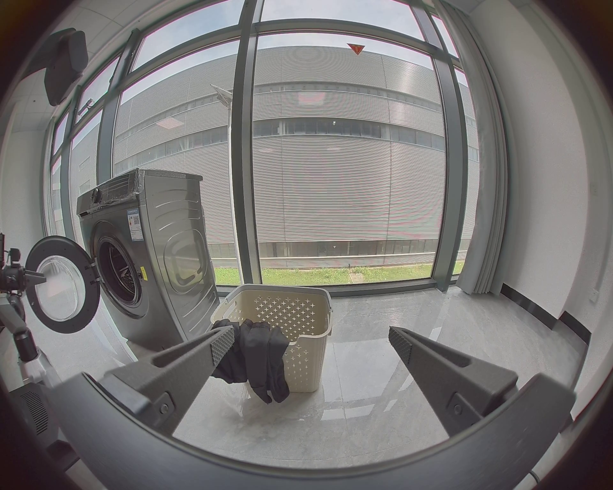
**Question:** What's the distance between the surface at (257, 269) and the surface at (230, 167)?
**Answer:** about 69.4 centimetres

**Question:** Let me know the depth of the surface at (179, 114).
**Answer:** about 82.0 centimetres

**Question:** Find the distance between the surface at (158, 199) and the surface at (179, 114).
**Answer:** about 96.1 centimetres

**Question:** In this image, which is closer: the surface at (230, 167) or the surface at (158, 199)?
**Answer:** the surface at (158, 199)

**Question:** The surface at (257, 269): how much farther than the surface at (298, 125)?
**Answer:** about 26.2 centimetres

